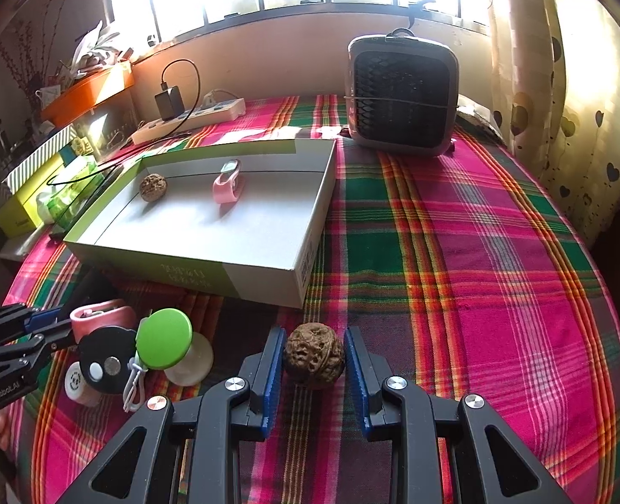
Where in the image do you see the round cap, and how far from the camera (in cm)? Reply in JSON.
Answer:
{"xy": [164, 338], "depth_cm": 10.7}

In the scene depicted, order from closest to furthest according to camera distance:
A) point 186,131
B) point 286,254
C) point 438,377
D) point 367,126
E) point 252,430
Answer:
point 252,430
point 438,377
point 286,254
point 367,126
point 186,131

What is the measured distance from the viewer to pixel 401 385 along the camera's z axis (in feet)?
0.240

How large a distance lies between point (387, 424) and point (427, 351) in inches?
2.78

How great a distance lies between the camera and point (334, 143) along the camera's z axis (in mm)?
207

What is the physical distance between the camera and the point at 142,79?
1.534ft

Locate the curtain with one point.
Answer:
[588, 124]

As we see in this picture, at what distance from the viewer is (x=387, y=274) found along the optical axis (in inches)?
6.21

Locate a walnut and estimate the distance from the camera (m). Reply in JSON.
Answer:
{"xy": [314, 357], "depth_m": 0.098}

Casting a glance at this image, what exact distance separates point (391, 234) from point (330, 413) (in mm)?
126

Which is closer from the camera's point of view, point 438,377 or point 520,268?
point 438,377

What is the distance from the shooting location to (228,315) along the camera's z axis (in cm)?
14.7

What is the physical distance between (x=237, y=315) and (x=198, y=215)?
0.113m

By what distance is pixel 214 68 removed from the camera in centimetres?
47.0

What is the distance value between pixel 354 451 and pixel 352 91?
0.290m

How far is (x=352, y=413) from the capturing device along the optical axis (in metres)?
0.105

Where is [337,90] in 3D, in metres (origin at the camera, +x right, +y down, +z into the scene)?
(0.059, -0.351, 0.485)

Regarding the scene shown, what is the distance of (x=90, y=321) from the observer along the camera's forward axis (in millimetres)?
110

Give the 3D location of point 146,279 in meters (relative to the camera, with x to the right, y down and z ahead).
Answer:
(-0.121, 0.018, 0.165)

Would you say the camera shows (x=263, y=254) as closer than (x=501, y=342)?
No
